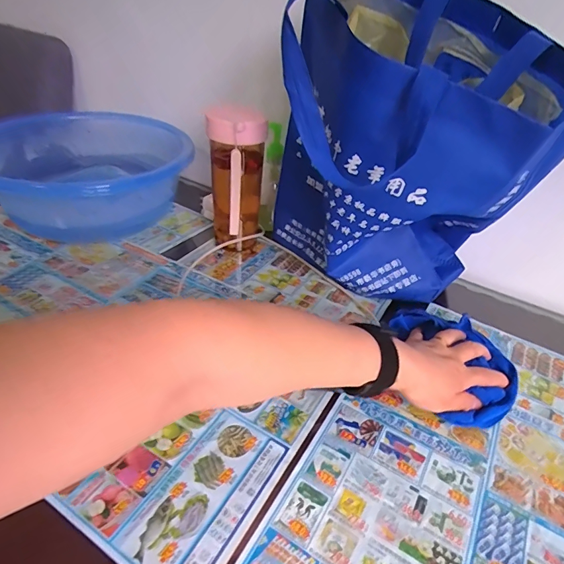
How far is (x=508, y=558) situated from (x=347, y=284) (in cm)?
32.4

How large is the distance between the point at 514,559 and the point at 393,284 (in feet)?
0.996

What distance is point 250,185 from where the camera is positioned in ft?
1.946

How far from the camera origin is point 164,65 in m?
0.916

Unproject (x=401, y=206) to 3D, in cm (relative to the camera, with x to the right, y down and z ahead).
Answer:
(11.6, -7.4, 39.9)

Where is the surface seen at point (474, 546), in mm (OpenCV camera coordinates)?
(151, 207, 321)

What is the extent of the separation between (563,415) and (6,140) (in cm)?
95.8

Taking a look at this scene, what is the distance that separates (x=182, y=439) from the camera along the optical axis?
0.378 metres

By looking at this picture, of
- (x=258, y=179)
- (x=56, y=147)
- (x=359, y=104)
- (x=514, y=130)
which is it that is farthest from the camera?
(x=56, y=147)

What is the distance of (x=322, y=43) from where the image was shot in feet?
1.319

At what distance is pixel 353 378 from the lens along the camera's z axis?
0.338 m

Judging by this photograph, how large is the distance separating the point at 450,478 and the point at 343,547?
0.387ft

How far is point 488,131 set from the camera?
0.326 meters

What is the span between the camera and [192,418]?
0.393 m

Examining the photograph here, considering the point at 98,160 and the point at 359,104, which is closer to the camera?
the point at 359,104

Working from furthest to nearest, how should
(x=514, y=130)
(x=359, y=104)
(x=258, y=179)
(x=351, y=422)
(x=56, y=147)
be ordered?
(x=56, y=147) > (x=258, y=179) > (x=351, y=422) > (x=359, y=104) > (x=514, y=130)

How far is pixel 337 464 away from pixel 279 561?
0.093 m

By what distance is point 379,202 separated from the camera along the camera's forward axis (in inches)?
15.85

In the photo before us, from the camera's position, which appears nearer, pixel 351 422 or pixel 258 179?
pixel 351 422

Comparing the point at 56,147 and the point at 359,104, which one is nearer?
the point at 359,104

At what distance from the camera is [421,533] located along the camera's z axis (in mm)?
326

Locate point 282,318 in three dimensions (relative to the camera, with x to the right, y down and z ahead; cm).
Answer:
(0.1, 2.6, 28.5)

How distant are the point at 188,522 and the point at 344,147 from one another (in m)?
0.351
